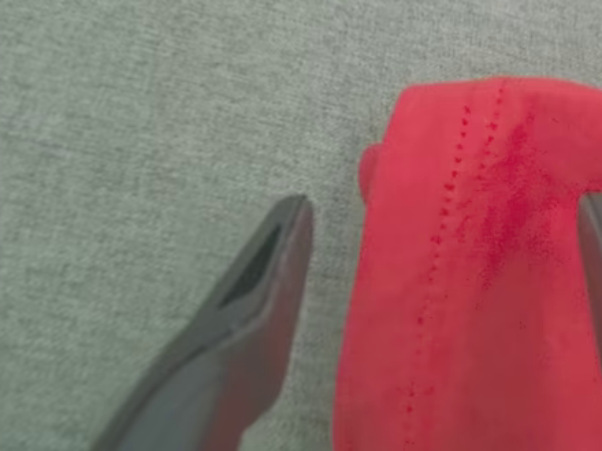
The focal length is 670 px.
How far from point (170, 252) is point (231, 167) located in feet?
0.072

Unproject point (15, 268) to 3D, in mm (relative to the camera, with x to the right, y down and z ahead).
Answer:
(-50, 8, 134)

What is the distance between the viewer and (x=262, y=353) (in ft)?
0.287

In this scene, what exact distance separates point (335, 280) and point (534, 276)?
4.0cm

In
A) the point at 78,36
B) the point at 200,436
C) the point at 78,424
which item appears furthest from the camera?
the point at 78,36

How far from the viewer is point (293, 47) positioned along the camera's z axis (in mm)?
160

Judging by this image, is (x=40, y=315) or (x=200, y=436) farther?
(x=40, y=315)

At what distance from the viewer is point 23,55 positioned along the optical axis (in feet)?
0.495

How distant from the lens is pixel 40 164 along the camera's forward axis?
142 mm

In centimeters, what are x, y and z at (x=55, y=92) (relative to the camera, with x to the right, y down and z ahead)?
(-4.9, -2.8, 14.8)

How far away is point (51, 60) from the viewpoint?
0.151 meters

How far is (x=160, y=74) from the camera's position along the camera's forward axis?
153 millimetres

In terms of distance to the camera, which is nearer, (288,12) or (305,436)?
(305,436)

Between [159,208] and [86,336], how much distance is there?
1.08 inches

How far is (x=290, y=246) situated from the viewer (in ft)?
0.327

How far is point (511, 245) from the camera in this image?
11.7 centimetres

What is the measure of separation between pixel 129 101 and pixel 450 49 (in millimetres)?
78
